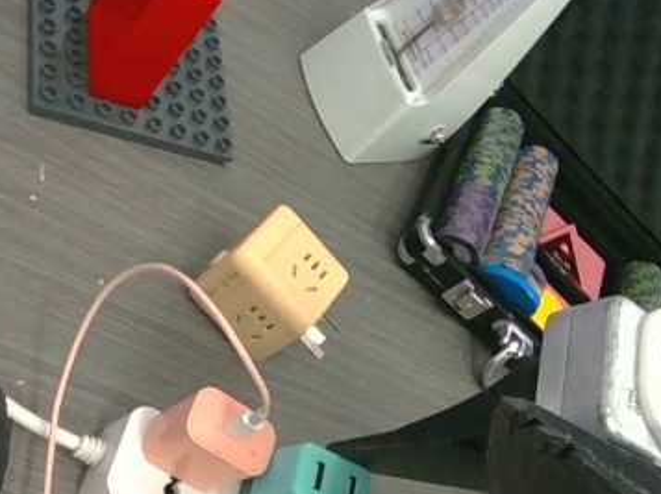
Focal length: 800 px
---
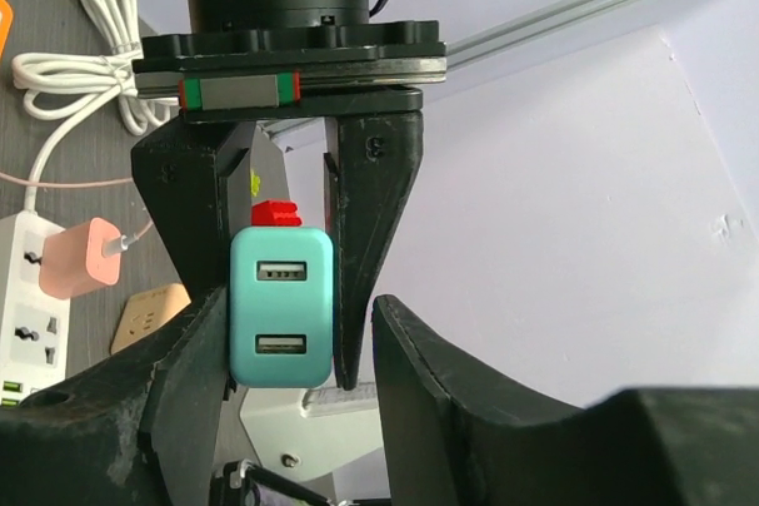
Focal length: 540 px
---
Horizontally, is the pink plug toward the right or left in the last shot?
Left.

